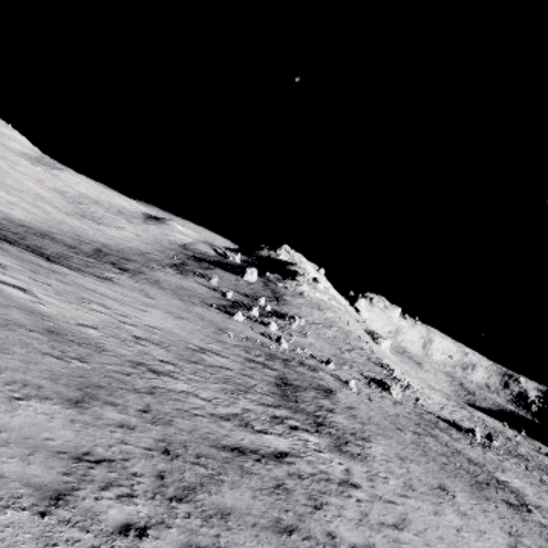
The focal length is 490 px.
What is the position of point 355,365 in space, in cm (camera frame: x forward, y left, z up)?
(6643, -1164, -1259)

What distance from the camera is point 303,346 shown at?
61.6 meters

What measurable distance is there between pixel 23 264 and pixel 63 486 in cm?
2002

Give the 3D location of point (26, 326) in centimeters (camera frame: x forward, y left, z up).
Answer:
(1493, 660, -146)

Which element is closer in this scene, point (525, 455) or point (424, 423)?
point (424, 423)

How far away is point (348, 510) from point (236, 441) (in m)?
3.67

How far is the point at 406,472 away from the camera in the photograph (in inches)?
866

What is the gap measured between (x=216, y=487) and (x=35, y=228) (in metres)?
49.7

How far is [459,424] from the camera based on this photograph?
60.3m

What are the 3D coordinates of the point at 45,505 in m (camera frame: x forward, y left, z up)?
(7.08, 2.88, -3.03)

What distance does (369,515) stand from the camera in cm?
1387

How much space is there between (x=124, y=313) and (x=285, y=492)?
655 inches

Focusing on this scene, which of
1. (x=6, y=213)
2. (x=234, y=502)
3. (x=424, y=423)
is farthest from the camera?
(x=6, y=213)

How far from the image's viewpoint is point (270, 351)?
43677 millimetres

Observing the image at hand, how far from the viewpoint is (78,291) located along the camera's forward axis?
25.9 m

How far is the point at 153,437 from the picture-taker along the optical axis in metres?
11.8

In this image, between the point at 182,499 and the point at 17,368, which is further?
the point at 17,368

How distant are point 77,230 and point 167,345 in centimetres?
5636

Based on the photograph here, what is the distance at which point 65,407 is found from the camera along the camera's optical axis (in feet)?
35.3

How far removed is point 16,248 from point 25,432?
79.0ft

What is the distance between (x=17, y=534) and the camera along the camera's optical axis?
6246 mm

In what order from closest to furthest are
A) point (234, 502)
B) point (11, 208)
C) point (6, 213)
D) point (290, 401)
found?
point (234, 502) → point (290, 401) → point (6, 213) → point (11, 208)

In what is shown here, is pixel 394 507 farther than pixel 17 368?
Yes
